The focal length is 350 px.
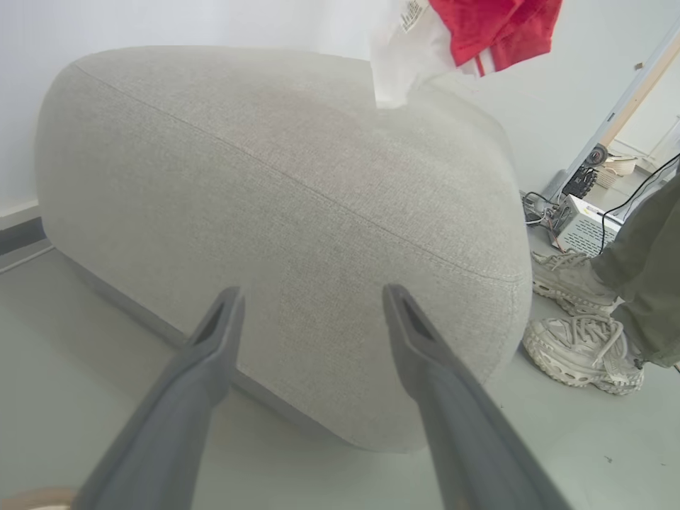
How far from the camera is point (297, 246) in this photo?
0.924ft

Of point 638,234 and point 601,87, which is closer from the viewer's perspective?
point 638,234

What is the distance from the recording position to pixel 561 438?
605 mm

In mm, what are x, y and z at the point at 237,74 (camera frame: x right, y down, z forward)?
(-112, -200, 381)

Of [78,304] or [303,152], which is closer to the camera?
[303,152]

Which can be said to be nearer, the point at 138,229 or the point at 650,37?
the point at 138,229

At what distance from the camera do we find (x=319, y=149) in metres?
0.31

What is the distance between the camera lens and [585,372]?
2.360ft

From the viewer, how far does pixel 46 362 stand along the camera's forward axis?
41.0 centimetres

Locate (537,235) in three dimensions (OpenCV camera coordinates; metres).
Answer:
(0.866, -0.085, 1.549)

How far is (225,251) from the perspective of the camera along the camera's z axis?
30.1 cm

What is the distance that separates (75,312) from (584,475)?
0.85m

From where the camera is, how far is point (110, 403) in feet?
1.32

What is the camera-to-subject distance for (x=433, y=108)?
1.857 feet

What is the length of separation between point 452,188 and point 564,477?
51.6 cm

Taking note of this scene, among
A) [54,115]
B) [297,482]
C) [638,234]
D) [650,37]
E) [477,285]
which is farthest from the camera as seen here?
[650,37]

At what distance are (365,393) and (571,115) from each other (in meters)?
1.44

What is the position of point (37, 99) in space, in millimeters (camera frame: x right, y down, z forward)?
(-434, -225, 466)

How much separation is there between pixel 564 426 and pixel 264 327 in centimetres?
63.1

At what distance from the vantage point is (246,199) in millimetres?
287

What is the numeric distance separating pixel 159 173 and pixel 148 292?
0.438 feet

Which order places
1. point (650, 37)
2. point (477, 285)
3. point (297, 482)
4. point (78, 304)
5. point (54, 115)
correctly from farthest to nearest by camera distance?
point (650, 37) > point (78, 304) > point (297, 482) > point (54, 115) > point (477, 285)

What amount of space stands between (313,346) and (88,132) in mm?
291
